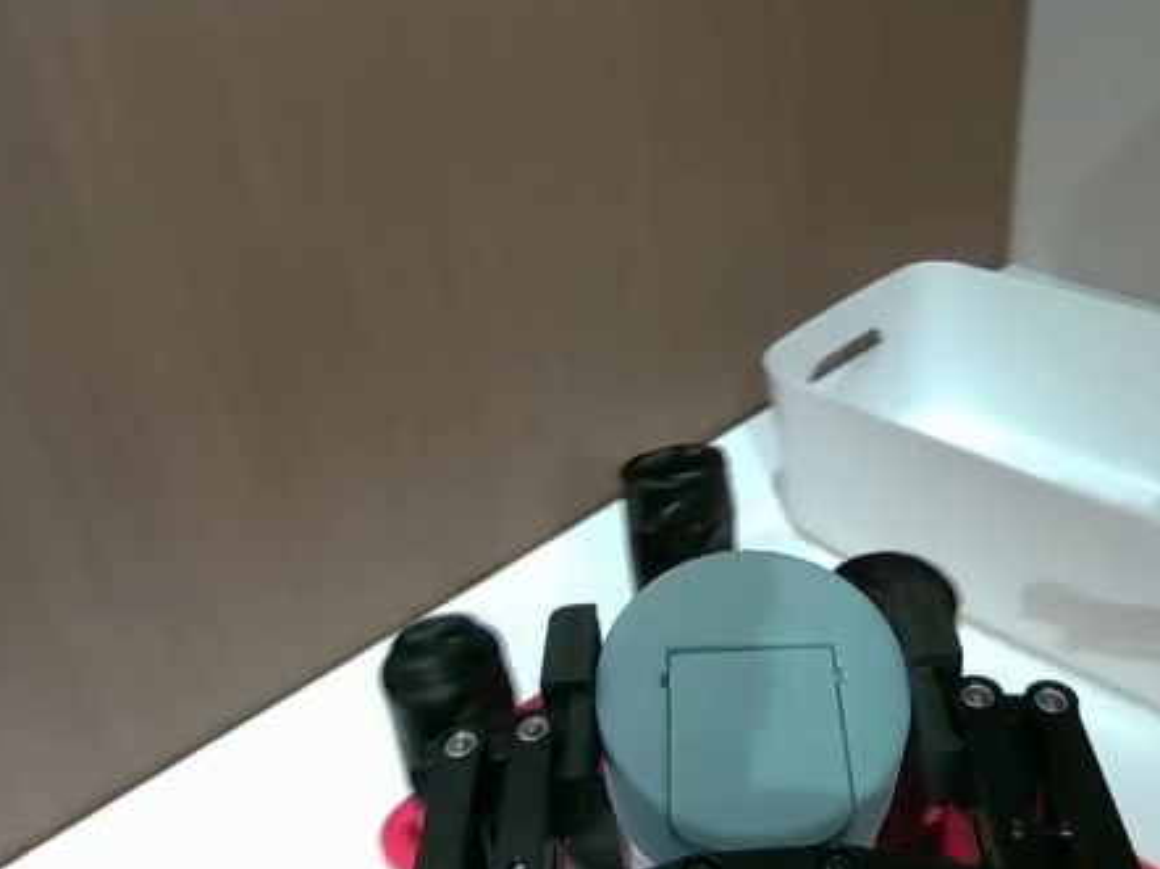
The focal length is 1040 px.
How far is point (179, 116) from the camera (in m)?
0.428
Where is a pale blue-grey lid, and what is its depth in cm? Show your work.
Position in the image: (736, 731)
Edge pixels: (596, 715), (910, 687)
Size in the image = sqrt((910 - 596)^2 + (715 - 687)^2) = 315 px
Real size: about 5.0 cm
Distance from the camera = focal length * real size / size in the image = 1040 * 5.0 / 315 = 16.5 cm
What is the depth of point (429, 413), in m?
0.558
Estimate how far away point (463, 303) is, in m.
0.554
